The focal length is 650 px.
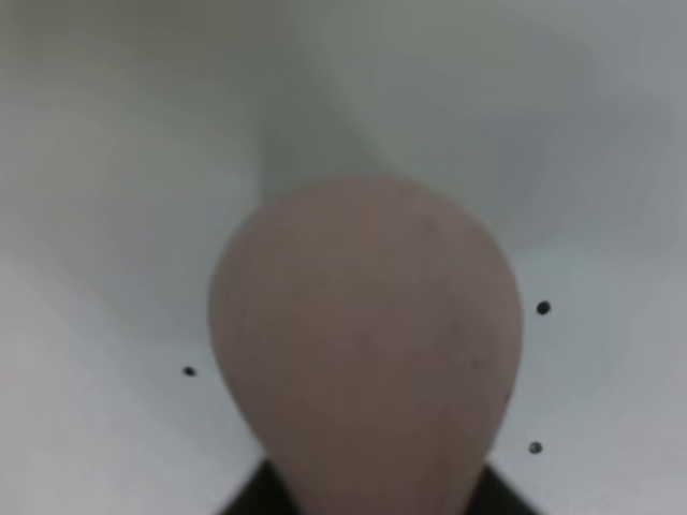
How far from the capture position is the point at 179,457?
140 mm

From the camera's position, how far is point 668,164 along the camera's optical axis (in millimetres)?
123

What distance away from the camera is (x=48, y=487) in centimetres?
14.2

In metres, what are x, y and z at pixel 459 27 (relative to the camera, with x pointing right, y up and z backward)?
(0.020, 0.041, -0.118)

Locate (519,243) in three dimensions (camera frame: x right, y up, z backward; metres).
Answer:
(0.034, 0.003, -0.128)

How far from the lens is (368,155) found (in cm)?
12.5

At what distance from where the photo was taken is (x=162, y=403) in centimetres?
13.7

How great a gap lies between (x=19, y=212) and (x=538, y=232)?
101 millimetres

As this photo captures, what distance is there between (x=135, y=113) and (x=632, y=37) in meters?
0.091

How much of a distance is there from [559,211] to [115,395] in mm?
97

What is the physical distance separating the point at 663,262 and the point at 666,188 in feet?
0.047

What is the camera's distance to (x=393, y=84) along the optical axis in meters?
0.122

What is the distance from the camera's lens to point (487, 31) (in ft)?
0.388

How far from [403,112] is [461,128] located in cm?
1.1

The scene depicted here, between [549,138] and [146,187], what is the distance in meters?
0.077

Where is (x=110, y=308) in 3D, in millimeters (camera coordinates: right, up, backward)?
(-48, -10, -133)

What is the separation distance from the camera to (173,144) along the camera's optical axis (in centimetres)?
12.6

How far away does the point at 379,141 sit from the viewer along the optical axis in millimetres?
125
